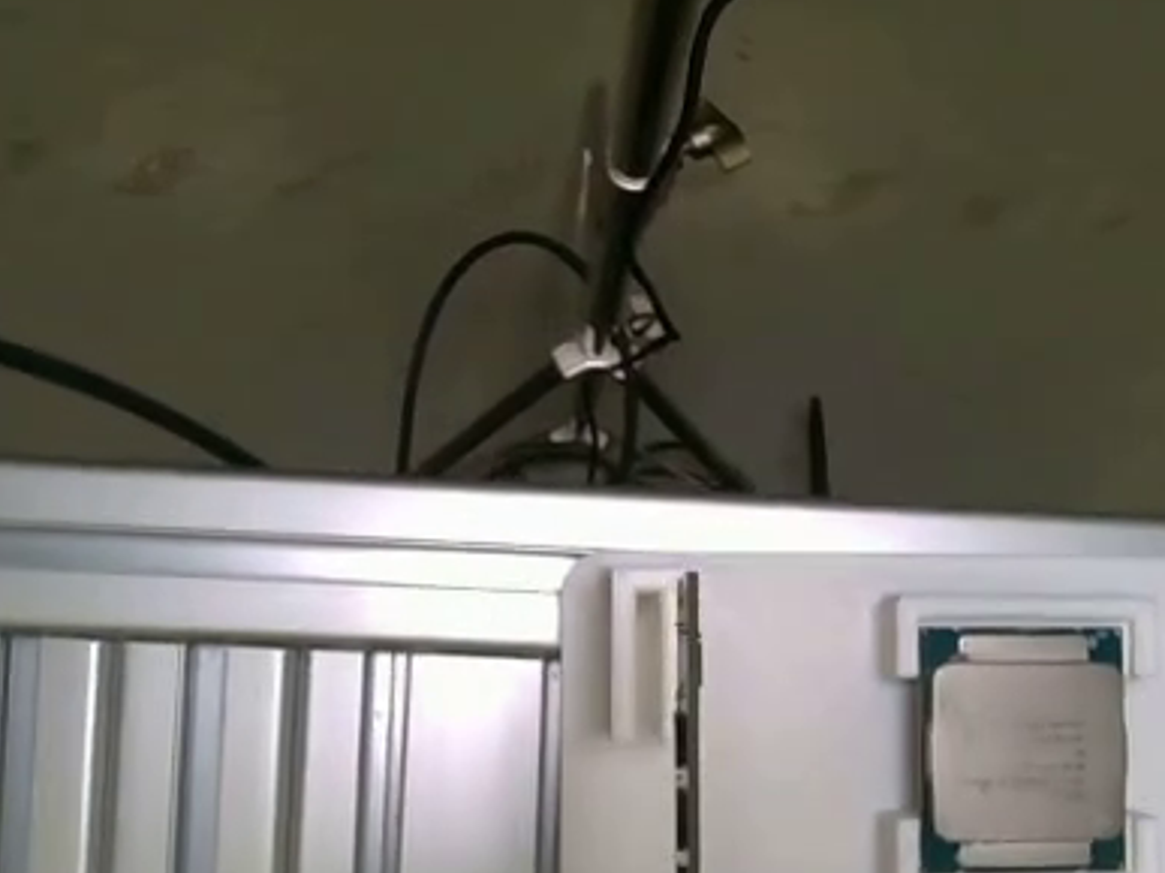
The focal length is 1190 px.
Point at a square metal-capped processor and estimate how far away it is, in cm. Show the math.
Pixel: (1022, 705)
Endpoints: (1023, 633), (1023, 865)
Size in the image = 865 - 633 = 232 px
Physical size ≈ 4.9 cm
Distance = focal length · physical size / size in the image = 1190 · 4.9 / 232 = 25.1 cm
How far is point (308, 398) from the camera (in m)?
1.11
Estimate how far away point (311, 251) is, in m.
1.12
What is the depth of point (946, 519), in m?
0.27
